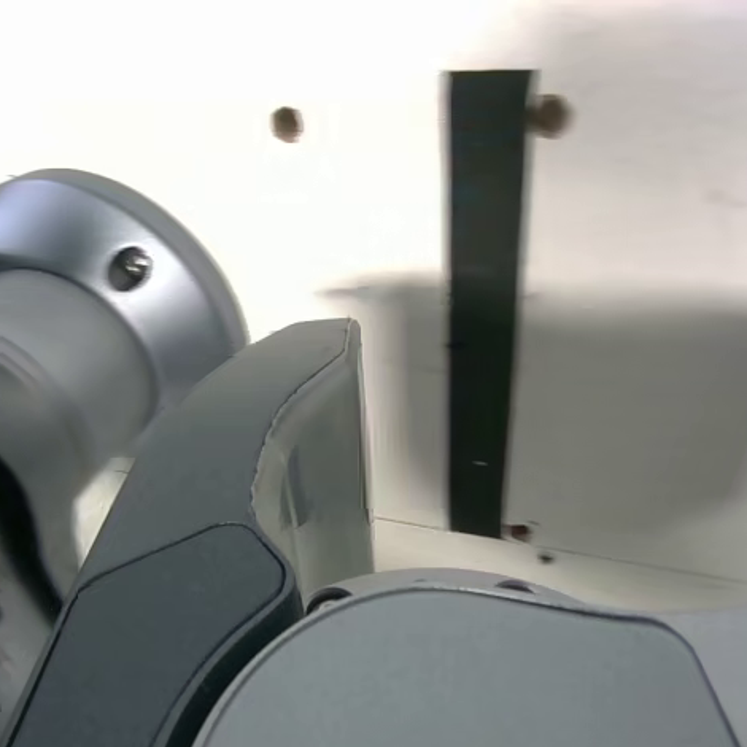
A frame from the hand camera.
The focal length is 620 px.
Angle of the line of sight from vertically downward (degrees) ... 37
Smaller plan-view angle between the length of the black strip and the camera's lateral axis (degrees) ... 86
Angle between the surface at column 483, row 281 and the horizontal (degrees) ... 0
